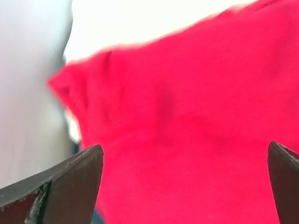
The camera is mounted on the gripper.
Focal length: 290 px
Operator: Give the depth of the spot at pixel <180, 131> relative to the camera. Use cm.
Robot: Somewhere near 25 cm.
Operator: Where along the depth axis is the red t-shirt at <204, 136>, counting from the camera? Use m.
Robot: It's roughly 0.25 m from the lens.
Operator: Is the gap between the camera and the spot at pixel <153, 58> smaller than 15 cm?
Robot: No
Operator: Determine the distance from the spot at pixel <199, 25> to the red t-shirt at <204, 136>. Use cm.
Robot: They're about 10 cm apart.
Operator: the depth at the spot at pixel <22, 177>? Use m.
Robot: Estimated at 0.26 m.
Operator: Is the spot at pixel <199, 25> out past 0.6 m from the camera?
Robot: No
